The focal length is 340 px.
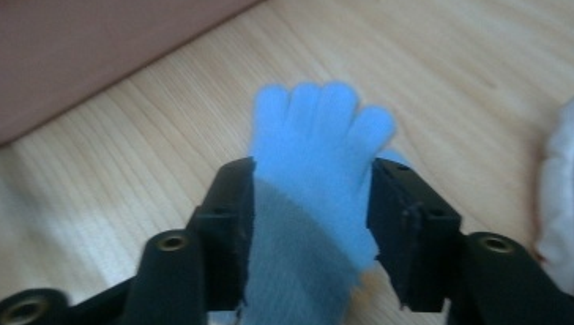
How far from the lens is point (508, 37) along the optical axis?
0.218 metres

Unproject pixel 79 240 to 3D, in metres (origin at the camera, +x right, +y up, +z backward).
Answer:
(-0.097, -0.037, -0.157)

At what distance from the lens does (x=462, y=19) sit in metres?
0.224

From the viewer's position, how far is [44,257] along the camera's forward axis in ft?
0.502

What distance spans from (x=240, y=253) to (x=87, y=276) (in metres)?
0.111

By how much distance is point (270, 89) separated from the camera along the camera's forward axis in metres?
0.193

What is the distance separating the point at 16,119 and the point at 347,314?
18.5 cm

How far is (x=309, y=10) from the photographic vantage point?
225 millimetres

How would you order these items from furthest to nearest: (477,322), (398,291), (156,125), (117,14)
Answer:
(156,125) → (117,14) → (398,291) → (477,322)

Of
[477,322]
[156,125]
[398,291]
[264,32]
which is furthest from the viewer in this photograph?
[264,32]

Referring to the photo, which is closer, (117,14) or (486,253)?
(486,253)

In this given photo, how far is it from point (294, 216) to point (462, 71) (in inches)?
5.41

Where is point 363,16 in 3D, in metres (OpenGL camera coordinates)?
(0.049, 0.094, -0.223)

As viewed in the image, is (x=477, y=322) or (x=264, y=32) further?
(x=264, y=32)

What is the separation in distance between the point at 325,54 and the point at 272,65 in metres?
0.033

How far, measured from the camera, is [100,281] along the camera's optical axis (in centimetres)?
14.9

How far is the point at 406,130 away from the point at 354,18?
8.6cm

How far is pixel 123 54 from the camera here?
0.183 metres

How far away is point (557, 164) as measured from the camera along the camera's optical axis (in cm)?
15.3

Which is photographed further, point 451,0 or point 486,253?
point 451,0

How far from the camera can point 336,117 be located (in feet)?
0.588

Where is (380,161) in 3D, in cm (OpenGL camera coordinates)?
(2.8, 0.0, -10.5)

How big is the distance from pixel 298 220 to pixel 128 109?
0.115 meters
